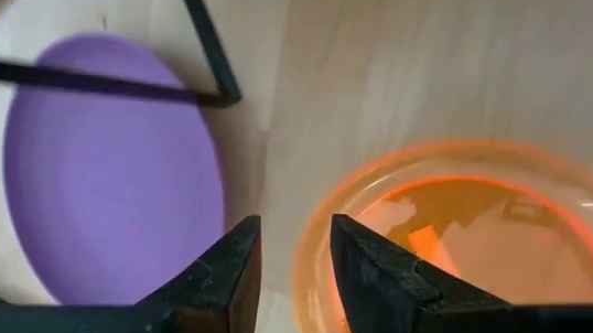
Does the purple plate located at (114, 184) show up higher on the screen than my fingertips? Yes.
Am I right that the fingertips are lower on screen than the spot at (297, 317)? No.
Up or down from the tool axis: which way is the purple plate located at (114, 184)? Down.
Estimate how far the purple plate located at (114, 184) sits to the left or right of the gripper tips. Left by 12.2 cm.
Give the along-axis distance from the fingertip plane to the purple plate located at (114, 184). Around 14.0 cm.
